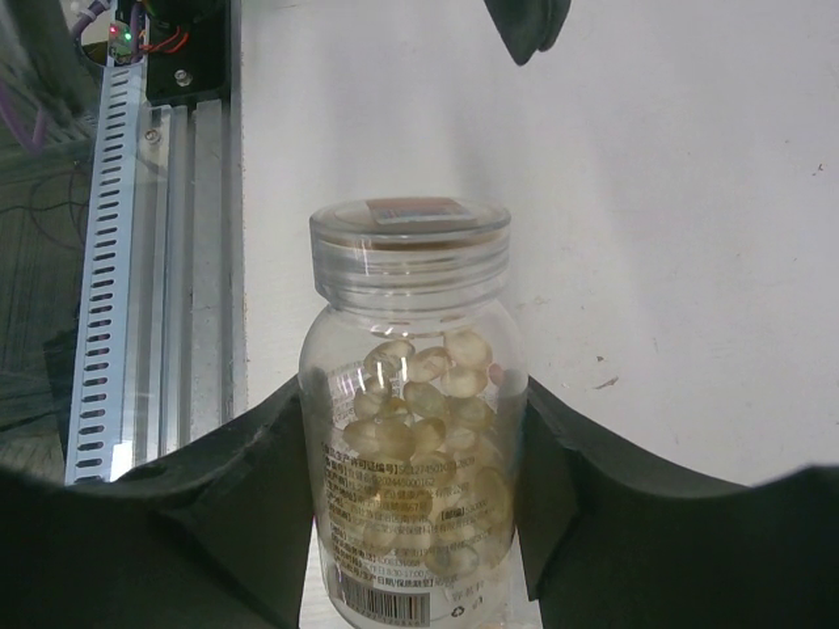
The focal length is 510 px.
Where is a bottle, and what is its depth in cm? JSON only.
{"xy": [414, 374], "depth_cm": 9.1}
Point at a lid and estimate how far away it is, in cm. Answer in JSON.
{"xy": [386, 254], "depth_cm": 8.5}
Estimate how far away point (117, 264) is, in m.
0.384
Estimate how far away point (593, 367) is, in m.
0.322
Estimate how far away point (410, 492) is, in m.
0.098
